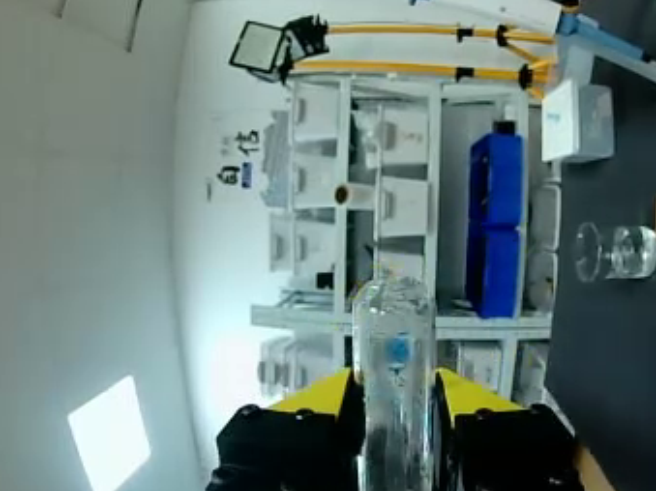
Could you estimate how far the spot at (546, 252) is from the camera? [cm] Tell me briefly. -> 192 cm or so.
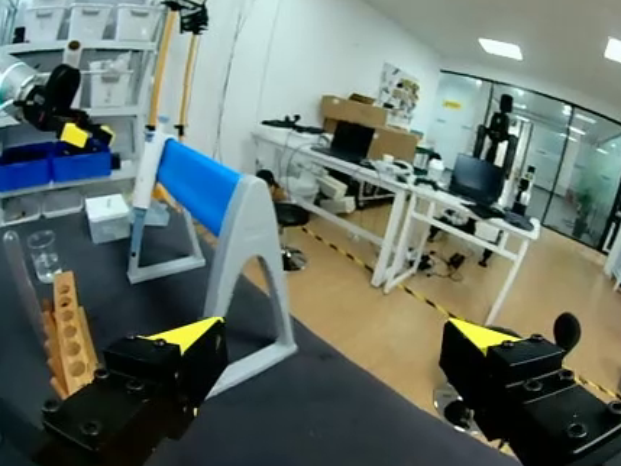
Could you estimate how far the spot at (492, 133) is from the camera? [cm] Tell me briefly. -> 240 cm or so.
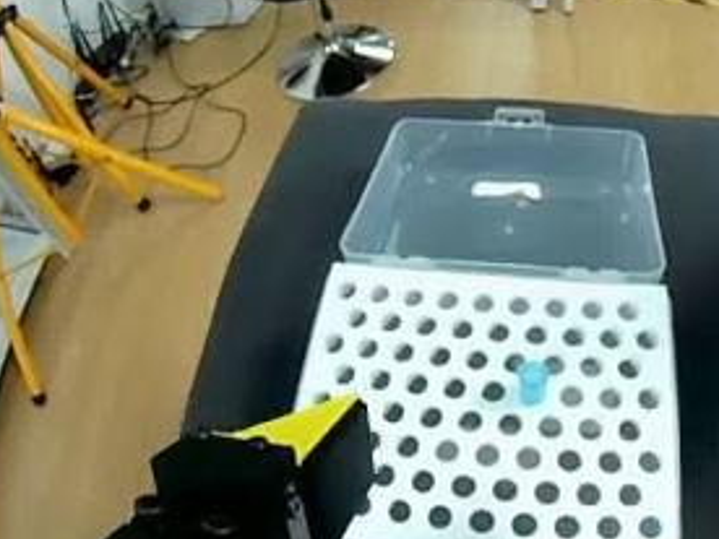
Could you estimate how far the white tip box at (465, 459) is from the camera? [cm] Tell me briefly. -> 17 cm or so.
